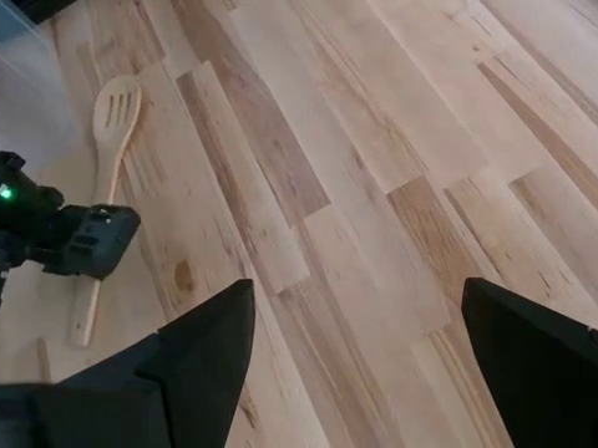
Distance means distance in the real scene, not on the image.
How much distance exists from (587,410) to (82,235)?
329mm

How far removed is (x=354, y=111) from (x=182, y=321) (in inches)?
13.35

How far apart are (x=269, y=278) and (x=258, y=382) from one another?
0.285ft

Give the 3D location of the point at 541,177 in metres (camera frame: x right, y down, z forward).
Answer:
(0.197, -0.038, 0.314)

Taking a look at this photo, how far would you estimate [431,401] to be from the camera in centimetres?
28.9

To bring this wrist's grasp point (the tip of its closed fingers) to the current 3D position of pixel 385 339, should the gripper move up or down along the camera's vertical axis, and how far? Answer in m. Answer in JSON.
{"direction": "down", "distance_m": 0.072}

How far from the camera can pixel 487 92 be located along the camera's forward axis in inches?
13.79

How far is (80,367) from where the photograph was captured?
38.8cm

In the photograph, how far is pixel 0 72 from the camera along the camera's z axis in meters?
0.557

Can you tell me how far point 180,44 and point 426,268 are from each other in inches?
15.16

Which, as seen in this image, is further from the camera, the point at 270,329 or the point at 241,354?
the point at 270,329

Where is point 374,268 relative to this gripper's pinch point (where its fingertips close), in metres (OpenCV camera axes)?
(0.045, 0.018, 0.225)

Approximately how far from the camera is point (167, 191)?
0.422m

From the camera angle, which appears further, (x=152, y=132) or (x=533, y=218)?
(x=152, y=132)

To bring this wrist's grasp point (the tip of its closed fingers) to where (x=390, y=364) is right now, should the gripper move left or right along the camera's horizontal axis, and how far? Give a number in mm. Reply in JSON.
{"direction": "right", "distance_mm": 52}

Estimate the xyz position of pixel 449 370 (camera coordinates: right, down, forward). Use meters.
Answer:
(0.112, 0.109, 0.292)

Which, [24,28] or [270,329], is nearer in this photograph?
[270,329]

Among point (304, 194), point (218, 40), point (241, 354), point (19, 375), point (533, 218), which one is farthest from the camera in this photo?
point (218, 40)

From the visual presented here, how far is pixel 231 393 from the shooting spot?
88 mm

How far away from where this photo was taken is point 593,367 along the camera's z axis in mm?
59

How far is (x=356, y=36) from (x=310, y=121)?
0.106m

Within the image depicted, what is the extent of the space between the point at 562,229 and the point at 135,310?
0.377 meters

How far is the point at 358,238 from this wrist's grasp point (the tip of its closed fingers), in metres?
0.239

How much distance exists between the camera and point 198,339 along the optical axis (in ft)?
0.235

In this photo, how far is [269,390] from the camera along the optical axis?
1.076ft

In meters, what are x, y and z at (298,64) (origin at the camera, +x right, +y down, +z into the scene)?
(0.000, -0.168, 0.424)

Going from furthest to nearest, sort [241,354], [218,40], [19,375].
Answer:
1. [218,40]
2. [19,375]
3. [241,354]
